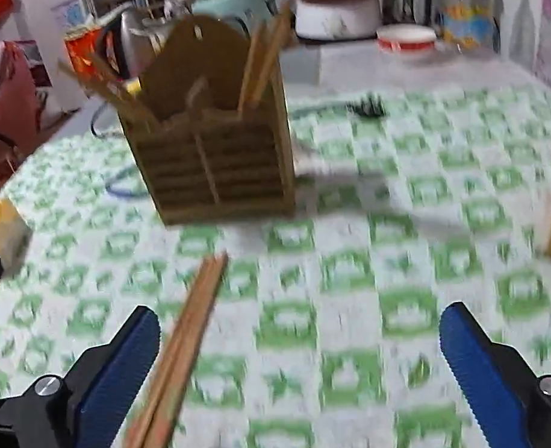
Work out whether point x=122, y=26 or point x=435, y=149 is the more distant one.
[A] point x=435, y=149
[B] point x=122, y=26
=> B
Measure how much further back point x=0, y=217 is relative to point x=371, y=268.
[A] 3.4 inches
[B] 2.2 inches
=> A
does point x=424, y=289 sit further than 20 inches away from the lens
[A] No
[B] Yes
=> A
please estimate depth for point x=40, y=98
[A] 43.3 inches
[B] 20.6 inches
[C] 9.8 inches
[D] 90.8 inches
=> D
Point x=424, y=289 and point x=371, y=268: distance?
[A] 1.1 inches
[B] 0.6 inches
[C] 1.9 inches
=> C
In this picture, how far from the camera is point x=78, y=29?
[A] 64.3 inches
[B] 36.3 inches
[C] 20.4 inches
=> A
